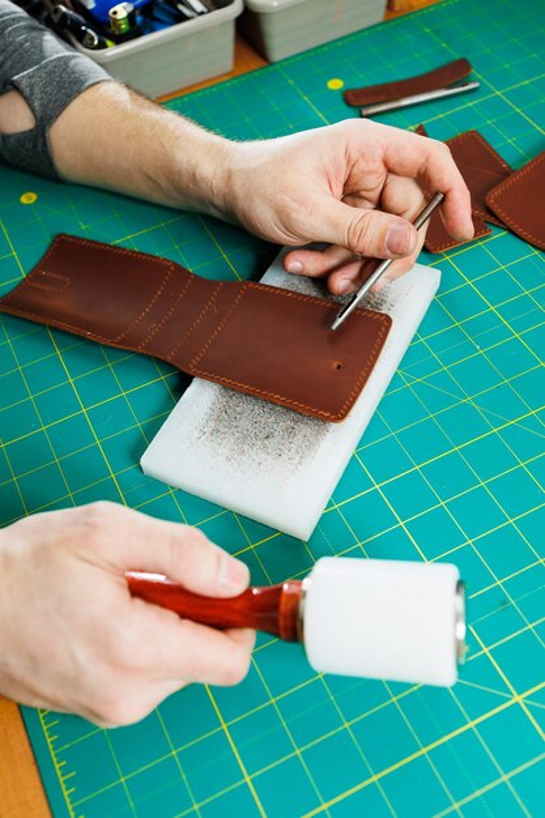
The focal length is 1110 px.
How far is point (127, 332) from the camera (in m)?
0.685
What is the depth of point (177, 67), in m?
0.825
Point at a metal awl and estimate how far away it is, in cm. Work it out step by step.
Position in the image: (383, 265)
Endpoints: (331, 328), (442, 194)
Size in the image = √((442 - 331)² + (328 - 194)²) = 174 px
Physical size ≈ 10.7 cm
Depth = focal length × physical size / size in the image = 1110 × 10.7 / 174 = 68.3 cm
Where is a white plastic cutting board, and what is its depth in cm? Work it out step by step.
Position in the image: (280, 438)
Endpoints: (199, 495), (439, 278)
Size in the image = √((439 - 199)² + (495 - 278)²) = 324 px
Physical size ≈ 18.7 cm
Depth = focal length × physical size / size in the image = 1110 × 18.7 / 324 = 64.1 cm
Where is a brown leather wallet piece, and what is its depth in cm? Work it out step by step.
Position in the image: (409, 84)
Endpoints: (345, 101), (471, 68)
Size in the image = √((471 - 345)² + (101 - 68)²) = 130 px
Physical size ≈ 9.5 cm
Depth = focal length × physical size / size in the image = 1110 × 9.5 / 130 = 81.1 cm
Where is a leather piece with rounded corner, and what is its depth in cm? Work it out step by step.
Position in the image: (477, 183)
Endpoints: (452, 248), (481, 136)
Size in the image = √((481 - 452)² + (248 - 136)²) = 116 px
Physical size ≈ 7.9 cm
Depth = focal length × physical size / size in the image = 1110 × 7.9 / 116 = 75.6 cm
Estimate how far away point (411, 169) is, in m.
0.694
